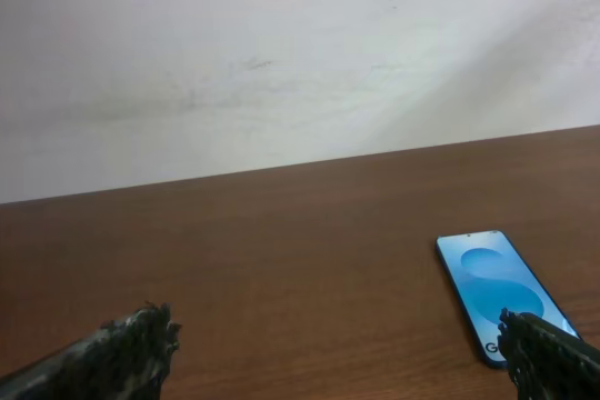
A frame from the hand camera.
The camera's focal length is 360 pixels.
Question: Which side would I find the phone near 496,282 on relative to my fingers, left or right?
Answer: right

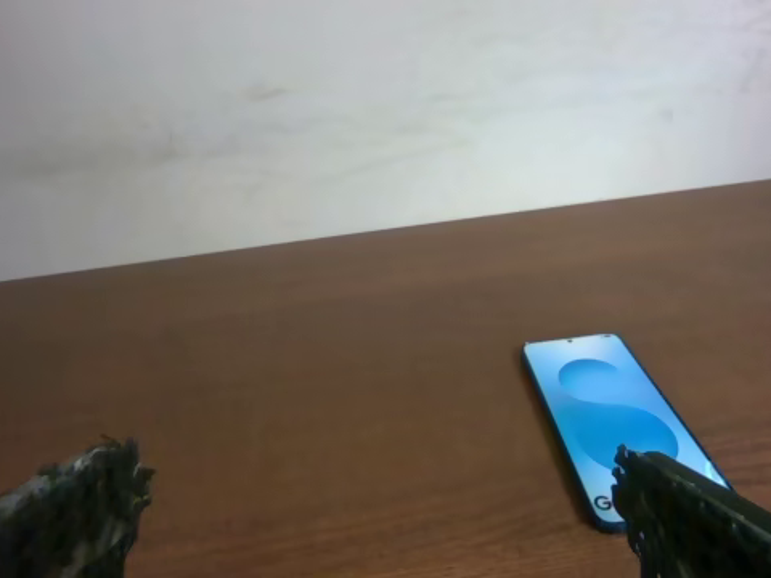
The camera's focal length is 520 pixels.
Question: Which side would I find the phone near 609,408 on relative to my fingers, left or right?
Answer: right

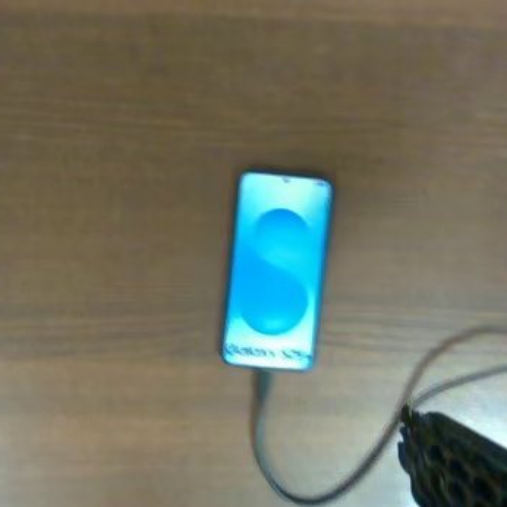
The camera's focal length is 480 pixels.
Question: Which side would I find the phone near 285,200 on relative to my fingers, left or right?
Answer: right

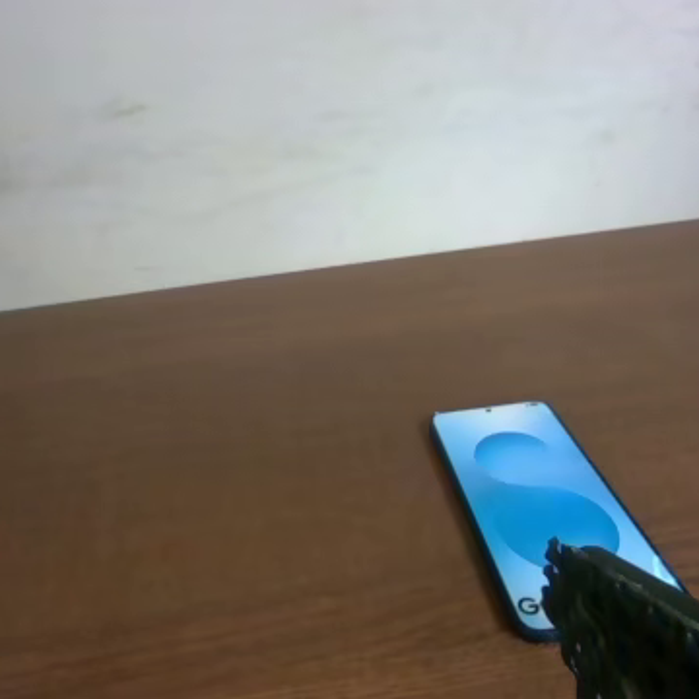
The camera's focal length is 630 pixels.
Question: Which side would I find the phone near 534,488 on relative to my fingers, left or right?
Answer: right

